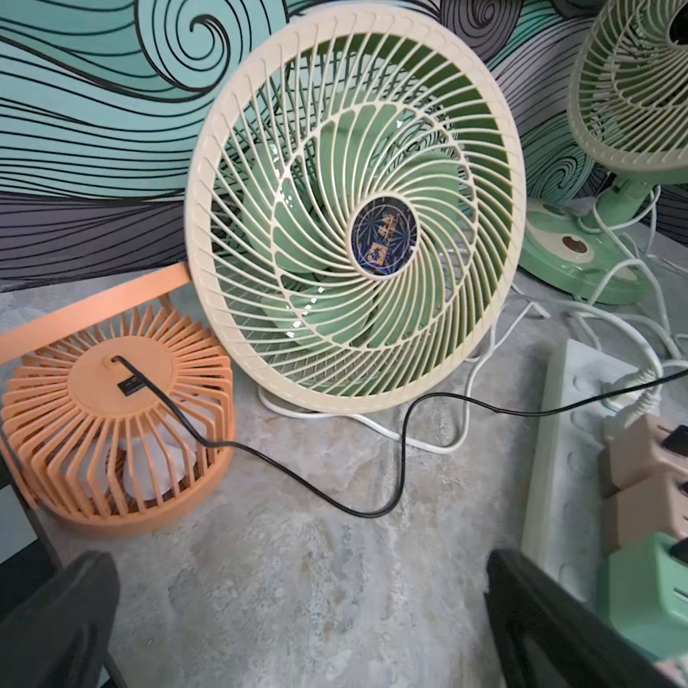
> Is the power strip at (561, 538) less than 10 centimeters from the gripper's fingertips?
no
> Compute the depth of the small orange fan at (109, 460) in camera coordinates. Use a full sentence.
Relative to the camera, the small orange fan at (109, 460) sits at a depth of 19.1 centimeters.
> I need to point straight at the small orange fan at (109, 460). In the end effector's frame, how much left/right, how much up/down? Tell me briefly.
Move the gripper 9.5 centimeters left and 4.5 centimeters down.
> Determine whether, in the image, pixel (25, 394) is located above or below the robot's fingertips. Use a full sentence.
Pixel (25, 394) appears above the robot's fingertips in the image.
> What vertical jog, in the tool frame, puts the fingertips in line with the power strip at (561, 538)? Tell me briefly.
Shift 10.7 centimeters down.
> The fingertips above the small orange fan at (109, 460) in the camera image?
No.
